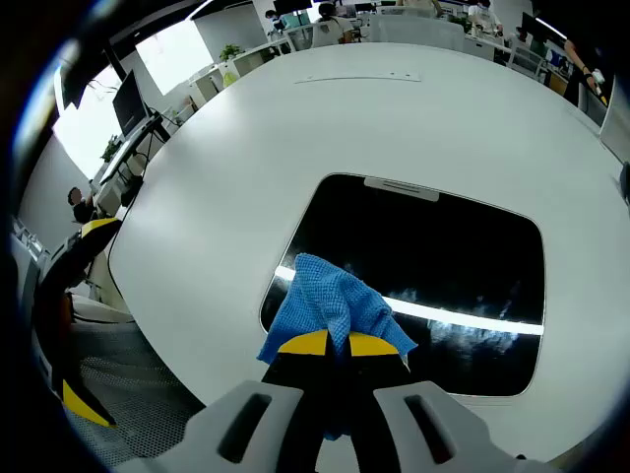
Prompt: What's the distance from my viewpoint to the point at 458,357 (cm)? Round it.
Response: 10 cm

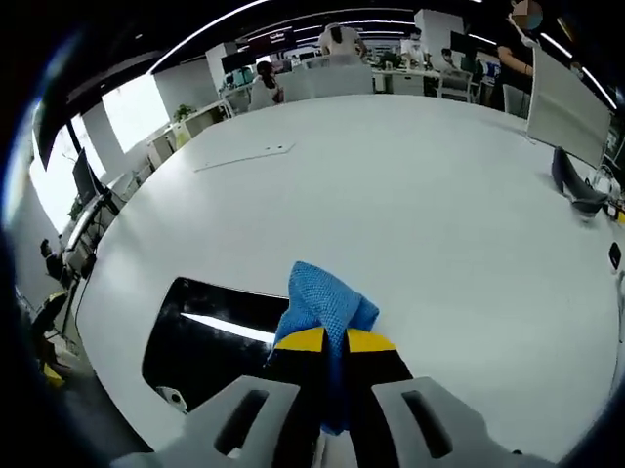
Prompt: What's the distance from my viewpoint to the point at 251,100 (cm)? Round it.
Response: 167 cm

